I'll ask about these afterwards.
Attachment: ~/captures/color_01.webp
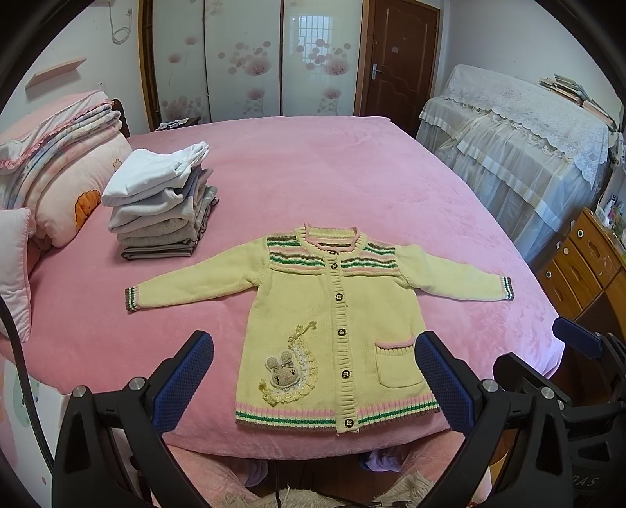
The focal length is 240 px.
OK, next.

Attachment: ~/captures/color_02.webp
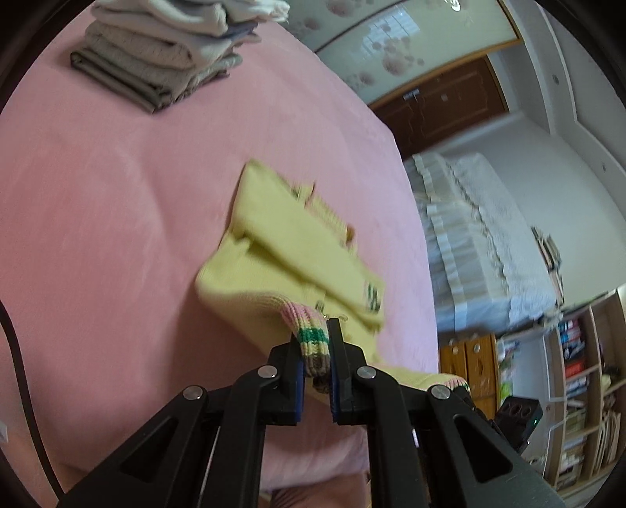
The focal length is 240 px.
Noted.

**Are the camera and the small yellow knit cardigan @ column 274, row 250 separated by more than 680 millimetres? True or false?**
False

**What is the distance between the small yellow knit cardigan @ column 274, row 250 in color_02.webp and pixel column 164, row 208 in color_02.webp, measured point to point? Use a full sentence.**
The distance from the small yellow knit cardigan @ column 274, row 250 in color_02.webp to pixel column 164, row 208 in color_02.webp is 137 millimetres.

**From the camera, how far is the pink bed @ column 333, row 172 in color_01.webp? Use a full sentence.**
From where the picture was taken, the pink bed @ column 333, row 172 in color_01.webp is about 788 millimetres away.

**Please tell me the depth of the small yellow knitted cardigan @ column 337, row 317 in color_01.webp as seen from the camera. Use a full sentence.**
The image puts the small yellow knitted cardigan @ column 337, row 317 in color_01.webp at a depth of 402 millimetres.

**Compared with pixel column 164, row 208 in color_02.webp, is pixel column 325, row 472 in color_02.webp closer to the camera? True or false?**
False

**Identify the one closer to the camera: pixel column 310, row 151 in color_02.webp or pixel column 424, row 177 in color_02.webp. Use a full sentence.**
The nearer to the camera, of pixel column 310, row 151 in color_02.webp and pixel column 424, row 177 in color_02.webp, is pixel column 310, row 151 in color_02.webp.

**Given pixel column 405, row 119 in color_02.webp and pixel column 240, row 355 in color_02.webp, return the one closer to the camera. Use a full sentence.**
Pixel column 405, row 119 in color_02.webp and pixel column 240, row 355 in color_02.webp differ in depth, and the closer of them is pixel column 240, row 355 in color_02.webp.

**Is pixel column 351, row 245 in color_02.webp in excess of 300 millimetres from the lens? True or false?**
True

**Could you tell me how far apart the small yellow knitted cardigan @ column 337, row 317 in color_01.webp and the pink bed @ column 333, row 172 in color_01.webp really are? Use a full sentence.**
The vector from the small yellow knitted cardigan @ column 337, row 317 in color_01.webp to the pink bed @ column 333, row 172 in color_01.webp has a length of 563 millimetres.

